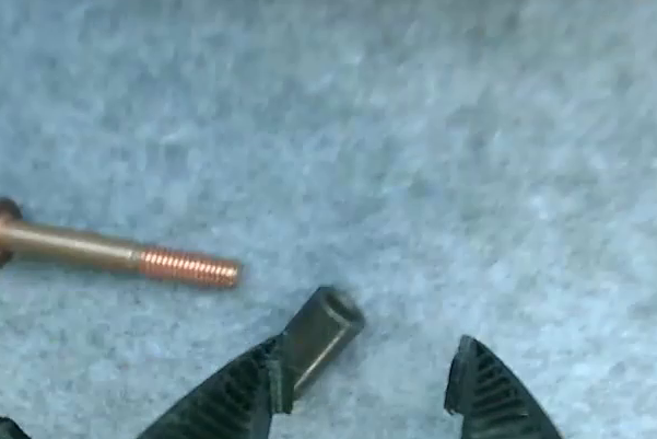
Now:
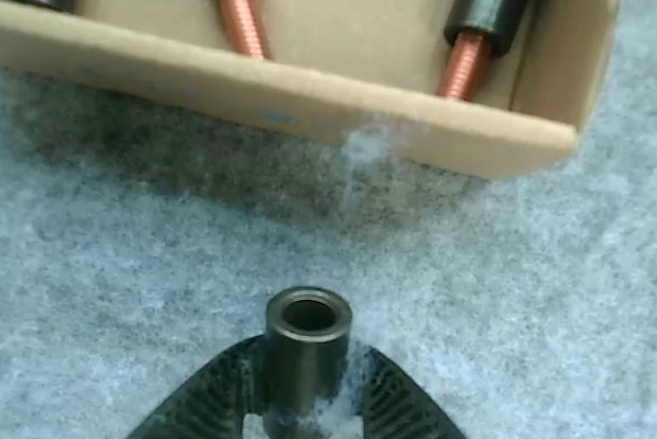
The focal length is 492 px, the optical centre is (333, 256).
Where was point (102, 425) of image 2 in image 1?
[296, 207]
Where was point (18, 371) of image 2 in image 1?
[196, 161]
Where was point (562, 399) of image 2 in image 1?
out of view
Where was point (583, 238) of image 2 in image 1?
out of view
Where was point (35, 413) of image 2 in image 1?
[223, 204]
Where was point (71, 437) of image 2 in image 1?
[266, 224]
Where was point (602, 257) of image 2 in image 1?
out of view
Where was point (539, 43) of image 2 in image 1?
out of view
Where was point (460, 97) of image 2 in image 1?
out of view
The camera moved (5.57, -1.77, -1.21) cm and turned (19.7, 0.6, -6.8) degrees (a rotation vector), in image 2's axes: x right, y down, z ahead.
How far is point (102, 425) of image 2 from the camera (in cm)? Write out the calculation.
In image 1: (296, 207)
Lens distortion: small
Without the rotation = (296, 207) rotated by (-19.7, -0.6, 6.8) degrees = (286, 374)
Parallax in x = 286 − 102 = 184 px
Pixels from centre = 286 − 333 = -47 px
Depth = (focal length × move right − pixels from centre × move ahead) / parallax = (492 × 5.57 − (-47) × (-1.21)) / 184 = (2740.44 − 56.87) / 184 = 2683.57 / 184 = 14.6 cm
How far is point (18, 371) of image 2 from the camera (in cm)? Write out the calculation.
In image 1: (196, 161)
Lens distortion: small
Without the rotation = (196, 161) rotated by (-19.7, -0.6, 6.8) degrees = (194, 316)
Parallax in x = 194 − 18 = 176 px
Pixels from centre = 194 − 333 = -139 px
Depth = (focal length × move right − pixels from centre × move ahead) / parallax = (492 × 5.57 − (-139) × (-1.21)) / 176 = (2740.44 − 168.19) / 176 = 2572.25 / 176 = 14.6 cm
